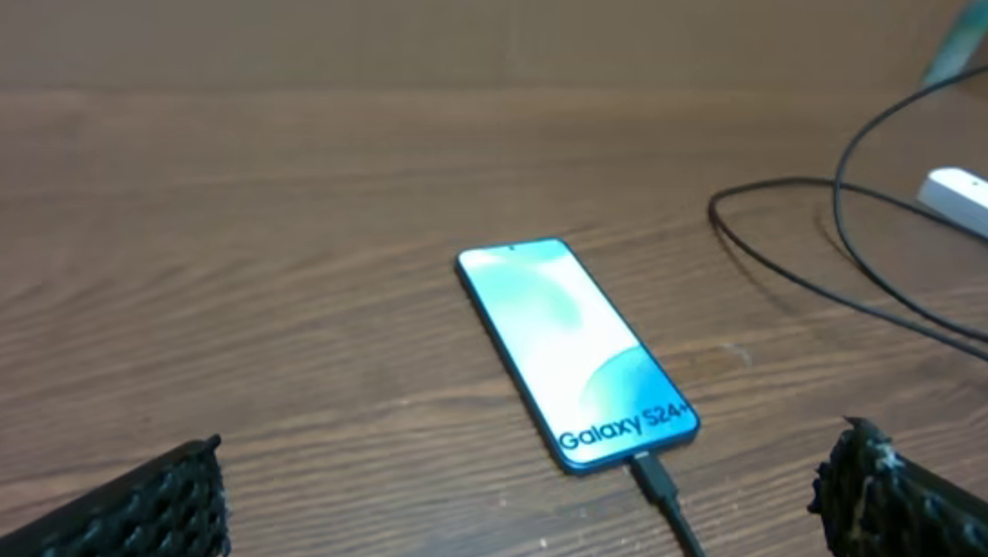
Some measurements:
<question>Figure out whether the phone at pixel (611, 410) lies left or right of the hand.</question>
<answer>right</answer>
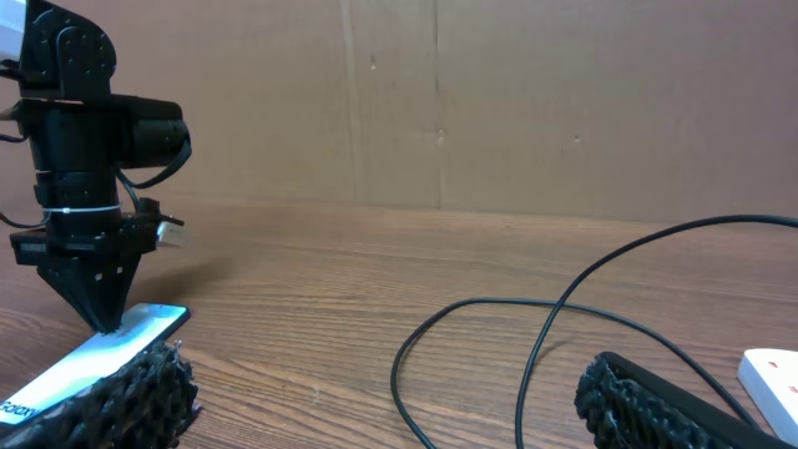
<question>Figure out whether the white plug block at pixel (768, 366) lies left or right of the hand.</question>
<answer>right</answer>
